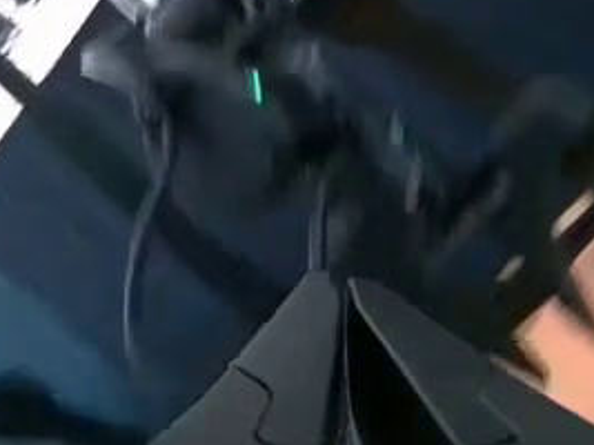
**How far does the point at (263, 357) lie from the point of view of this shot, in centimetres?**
approximately 7.7 centimetres

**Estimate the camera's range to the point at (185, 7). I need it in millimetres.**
approximately 314 millimetres

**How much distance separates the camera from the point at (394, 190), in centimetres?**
approximately 35.9 centimetres

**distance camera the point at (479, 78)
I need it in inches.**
approximately 13.6 inches

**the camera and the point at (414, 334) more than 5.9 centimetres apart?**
yes

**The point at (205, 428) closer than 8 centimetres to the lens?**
yes

